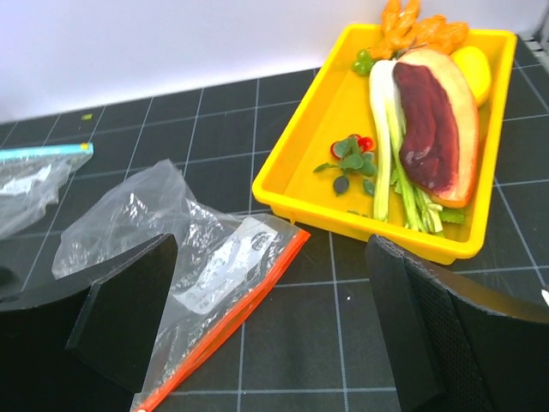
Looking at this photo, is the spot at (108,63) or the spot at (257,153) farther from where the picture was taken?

the spot at (108,63)

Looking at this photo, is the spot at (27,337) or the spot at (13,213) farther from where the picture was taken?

the spot at (13,213)

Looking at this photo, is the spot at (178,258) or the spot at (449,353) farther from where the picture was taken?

the spot at (178,258)

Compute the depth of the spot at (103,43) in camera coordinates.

58.8 cm

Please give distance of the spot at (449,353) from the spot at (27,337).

9.1 cm

